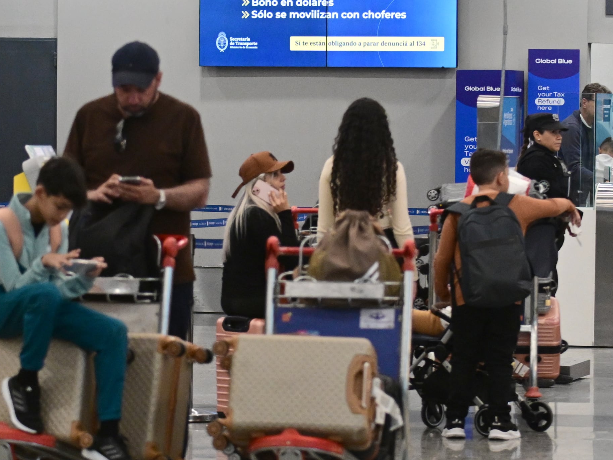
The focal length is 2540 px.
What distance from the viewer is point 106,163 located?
8.91m

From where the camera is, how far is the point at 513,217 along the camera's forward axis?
11.6 m

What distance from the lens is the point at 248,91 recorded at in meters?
26.3

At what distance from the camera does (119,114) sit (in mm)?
8972

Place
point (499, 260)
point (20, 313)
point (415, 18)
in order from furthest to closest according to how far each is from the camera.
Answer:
point (415, 18) → point (499, 260) → point (20, 313)

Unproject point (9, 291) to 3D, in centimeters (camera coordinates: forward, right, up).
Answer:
(812, -95, -20)

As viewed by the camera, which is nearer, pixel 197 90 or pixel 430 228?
pixel 430 228

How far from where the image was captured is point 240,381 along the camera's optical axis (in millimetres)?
8098

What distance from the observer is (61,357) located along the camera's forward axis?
26.9 ft

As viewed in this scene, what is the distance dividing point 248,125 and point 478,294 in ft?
49.1

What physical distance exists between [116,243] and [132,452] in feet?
2.36

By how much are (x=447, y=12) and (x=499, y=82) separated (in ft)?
2.90

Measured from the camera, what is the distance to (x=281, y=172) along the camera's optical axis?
12469mm

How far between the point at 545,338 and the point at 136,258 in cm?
700

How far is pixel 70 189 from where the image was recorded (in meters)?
7.98

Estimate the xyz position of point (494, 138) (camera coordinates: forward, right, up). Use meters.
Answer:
(24.34, 1.80, 0.87)

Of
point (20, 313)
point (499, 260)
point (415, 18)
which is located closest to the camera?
point (20, 313)

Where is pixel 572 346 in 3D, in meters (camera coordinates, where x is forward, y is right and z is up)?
(19.54, 2.05, -0.90)

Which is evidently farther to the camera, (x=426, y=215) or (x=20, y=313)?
(x=426, y=215)

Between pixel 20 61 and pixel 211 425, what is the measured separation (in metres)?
19.3

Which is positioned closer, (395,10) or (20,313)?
(20,313)

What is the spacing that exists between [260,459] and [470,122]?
1725cm

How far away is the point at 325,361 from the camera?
26.5 feet
